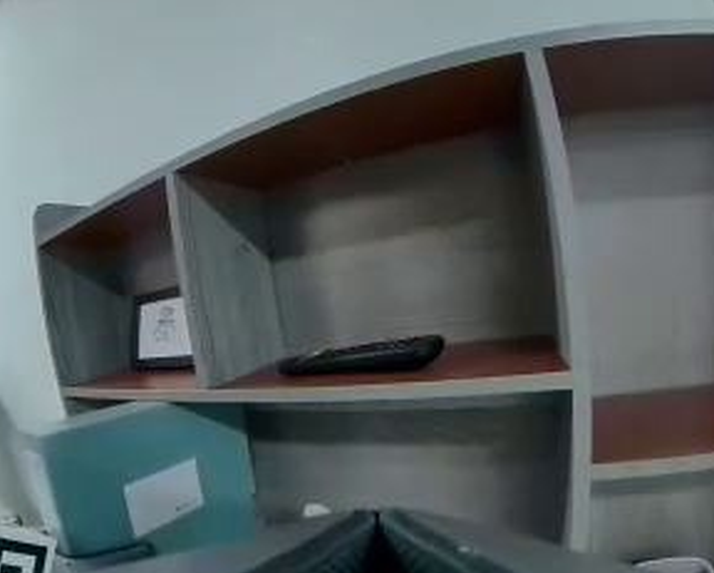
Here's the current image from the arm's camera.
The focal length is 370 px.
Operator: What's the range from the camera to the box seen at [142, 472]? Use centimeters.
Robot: 30.1cm
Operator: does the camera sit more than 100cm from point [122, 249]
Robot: No
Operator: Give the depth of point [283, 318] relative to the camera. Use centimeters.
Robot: 43.5cm
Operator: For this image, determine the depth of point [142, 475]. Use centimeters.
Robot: 30.0cm
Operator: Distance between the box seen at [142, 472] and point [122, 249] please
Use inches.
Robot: 15.1in
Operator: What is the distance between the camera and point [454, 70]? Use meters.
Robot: 0.228m
